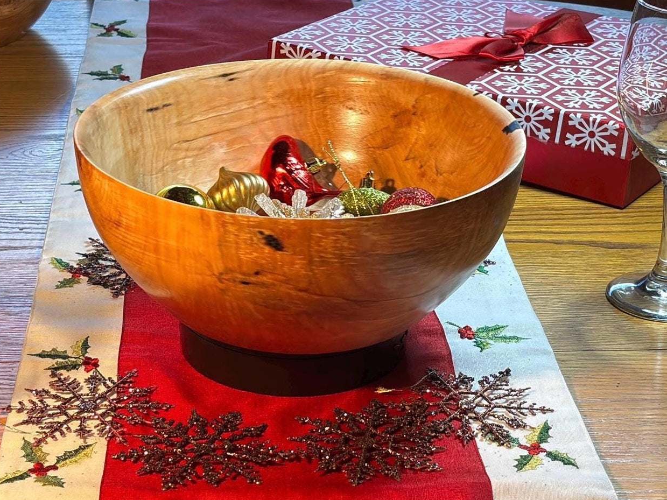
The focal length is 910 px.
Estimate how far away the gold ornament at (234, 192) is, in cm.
64.9
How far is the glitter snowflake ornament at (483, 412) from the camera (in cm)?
57.0
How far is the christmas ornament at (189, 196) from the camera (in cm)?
59.7
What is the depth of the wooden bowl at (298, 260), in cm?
51.5
